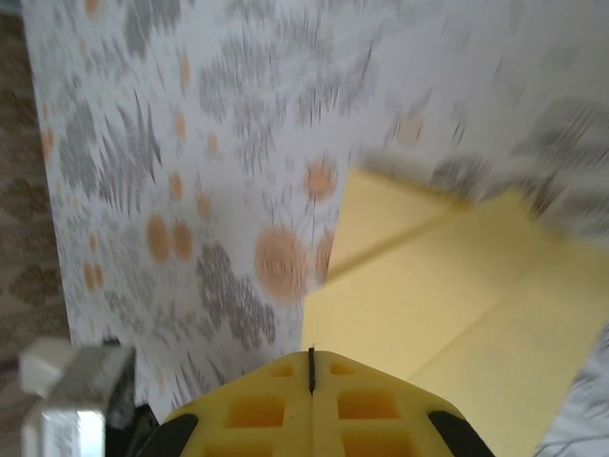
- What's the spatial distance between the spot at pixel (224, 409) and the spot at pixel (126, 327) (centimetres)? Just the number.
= 36.4
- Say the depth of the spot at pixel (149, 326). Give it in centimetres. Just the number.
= 33.3
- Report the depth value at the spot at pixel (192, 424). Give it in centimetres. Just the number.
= 5.9
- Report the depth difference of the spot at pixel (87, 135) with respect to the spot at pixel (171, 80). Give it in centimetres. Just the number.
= 13.8
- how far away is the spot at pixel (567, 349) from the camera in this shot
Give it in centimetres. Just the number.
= 10.9
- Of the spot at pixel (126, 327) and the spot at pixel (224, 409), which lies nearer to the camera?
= spot at pixel (224, 409)
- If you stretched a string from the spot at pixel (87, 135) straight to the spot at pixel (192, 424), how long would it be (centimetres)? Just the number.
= 41.6
